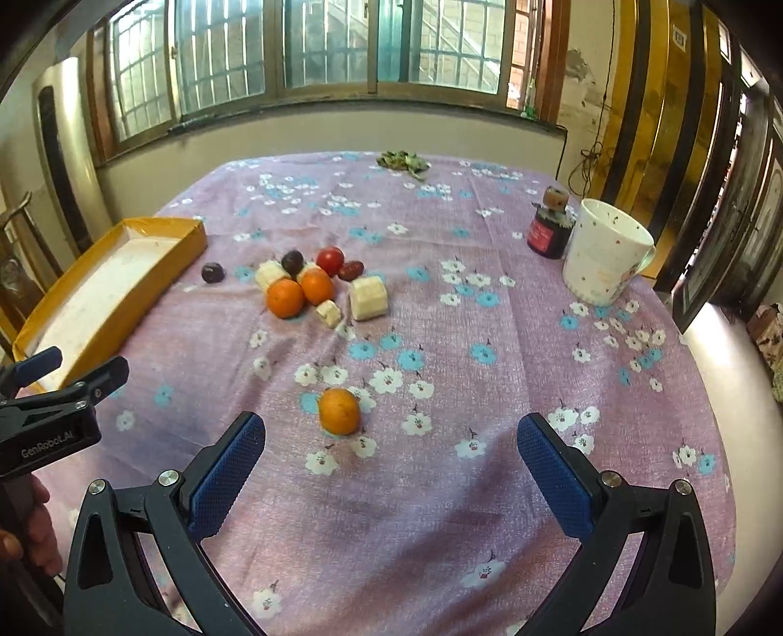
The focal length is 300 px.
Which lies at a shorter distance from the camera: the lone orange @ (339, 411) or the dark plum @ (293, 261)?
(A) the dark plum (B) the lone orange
(B) the lone orange
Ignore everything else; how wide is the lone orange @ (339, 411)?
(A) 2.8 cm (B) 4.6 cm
(A) 2.8 cm
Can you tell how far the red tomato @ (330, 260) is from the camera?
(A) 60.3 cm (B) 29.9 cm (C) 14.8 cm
(B) 29.9 cm
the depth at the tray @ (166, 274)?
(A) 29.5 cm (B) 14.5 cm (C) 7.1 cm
(A) 29.5 cm
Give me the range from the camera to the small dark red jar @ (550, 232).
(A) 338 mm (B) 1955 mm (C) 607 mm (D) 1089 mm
(A) 338 mm
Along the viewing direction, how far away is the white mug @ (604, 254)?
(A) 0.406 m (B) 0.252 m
(B) 0.252 m
